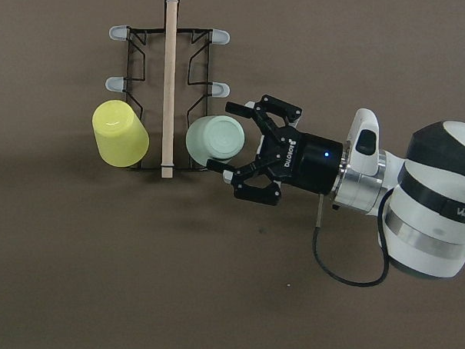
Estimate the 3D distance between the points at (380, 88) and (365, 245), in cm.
25.2
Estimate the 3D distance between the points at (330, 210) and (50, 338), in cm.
48.3
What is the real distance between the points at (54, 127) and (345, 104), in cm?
47.3
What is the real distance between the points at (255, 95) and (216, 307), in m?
0.34
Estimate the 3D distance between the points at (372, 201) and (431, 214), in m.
0.11
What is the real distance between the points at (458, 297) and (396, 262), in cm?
33.0
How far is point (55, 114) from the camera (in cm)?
85.3
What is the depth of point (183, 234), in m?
0.84
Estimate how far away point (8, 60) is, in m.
0.87
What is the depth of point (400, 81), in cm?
85.8
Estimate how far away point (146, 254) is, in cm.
83.4
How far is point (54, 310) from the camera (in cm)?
81.7
